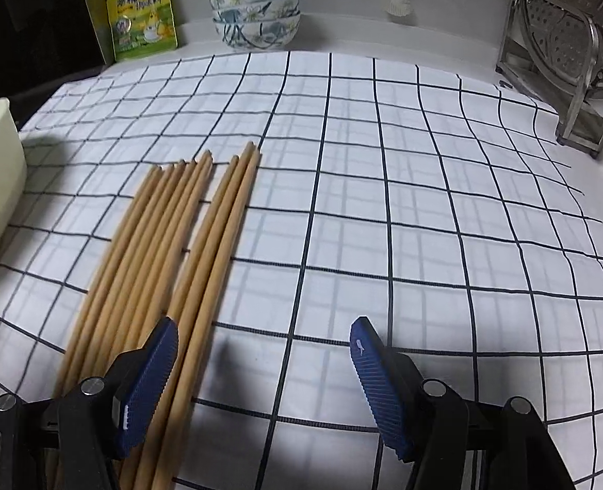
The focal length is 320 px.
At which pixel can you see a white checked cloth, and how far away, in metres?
(391, 208), 0.194 metres

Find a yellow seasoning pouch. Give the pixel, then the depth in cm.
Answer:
(141, 14), 37.9 cm

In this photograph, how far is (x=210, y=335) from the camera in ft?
0.469

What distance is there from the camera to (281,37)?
13.28 inches

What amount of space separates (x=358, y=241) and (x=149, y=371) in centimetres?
13.0

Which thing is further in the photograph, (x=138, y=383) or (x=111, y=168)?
(x=111, y=168)

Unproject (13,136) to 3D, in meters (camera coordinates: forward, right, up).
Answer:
(0.181, -0.250, 0.100)

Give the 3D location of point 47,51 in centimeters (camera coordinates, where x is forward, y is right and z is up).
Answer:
(36.4, -46.0, 37.2)

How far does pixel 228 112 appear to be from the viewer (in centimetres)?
26.8

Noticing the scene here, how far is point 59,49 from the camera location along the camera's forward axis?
14.40 inches

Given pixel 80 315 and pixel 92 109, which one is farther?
pixel 92 109

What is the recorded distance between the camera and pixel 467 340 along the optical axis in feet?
0.462

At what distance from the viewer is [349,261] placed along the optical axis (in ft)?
0.558

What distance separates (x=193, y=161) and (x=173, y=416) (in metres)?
0.174

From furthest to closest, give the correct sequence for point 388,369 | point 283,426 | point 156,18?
1. point 156,18
2. point 283,426
3. point 388,369

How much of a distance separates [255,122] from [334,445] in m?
0.242

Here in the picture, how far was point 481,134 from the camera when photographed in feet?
0.838

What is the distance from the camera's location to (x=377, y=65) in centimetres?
29.2

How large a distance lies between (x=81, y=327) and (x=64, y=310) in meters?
0.024
